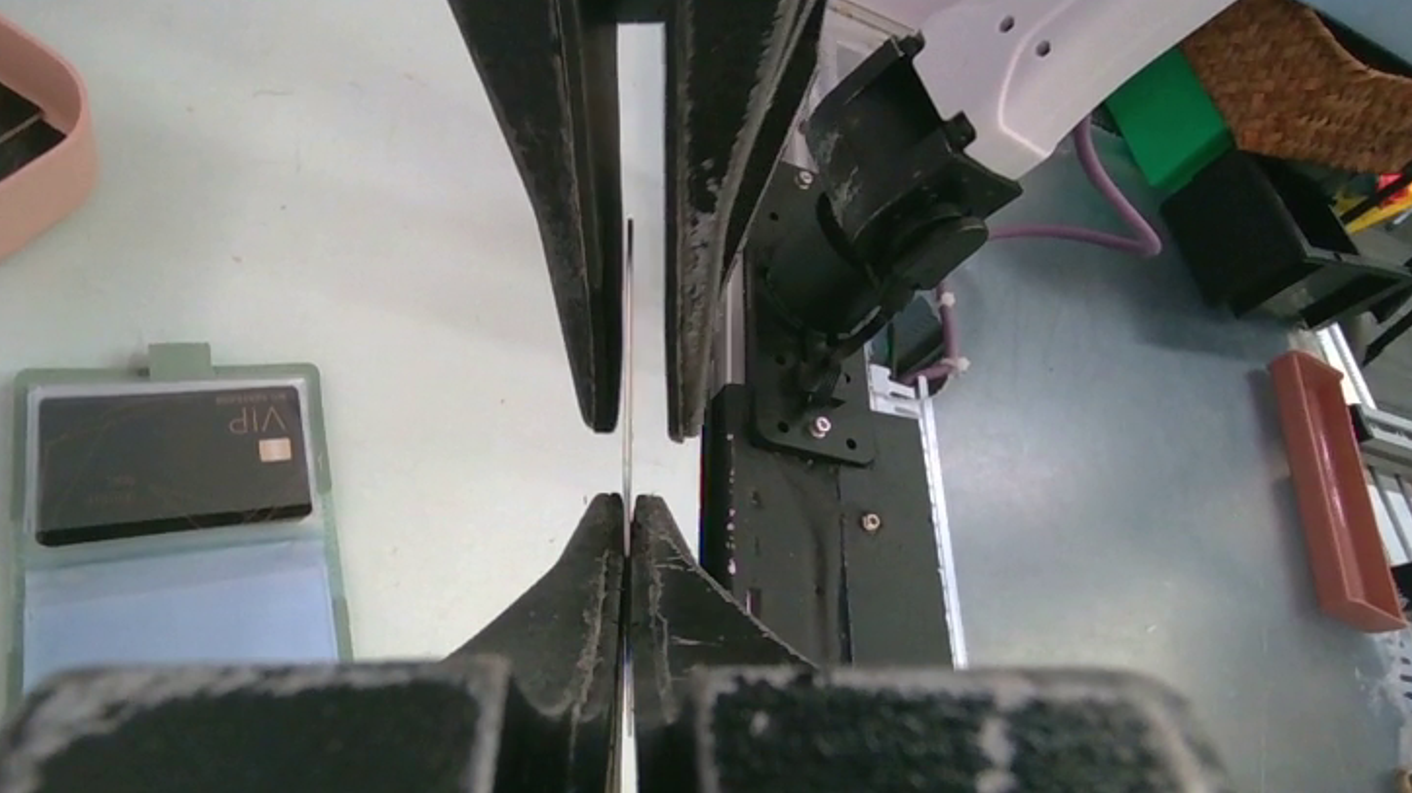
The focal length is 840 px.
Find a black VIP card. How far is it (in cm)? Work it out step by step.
Pixel: (160, 464)
Edge pixels: (166, 395), (174, 531)
Span in pixels = √((174 − 166)² + (531 − 395)²) = 136 px
Real span ≈ 5.2 cm
Depth = focal length × real span / span in pixels = 840 × 5.2 / 136 = 32.1 cm
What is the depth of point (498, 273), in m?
0.41
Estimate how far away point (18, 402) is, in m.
0.30
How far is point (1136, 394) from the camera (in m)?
0.56
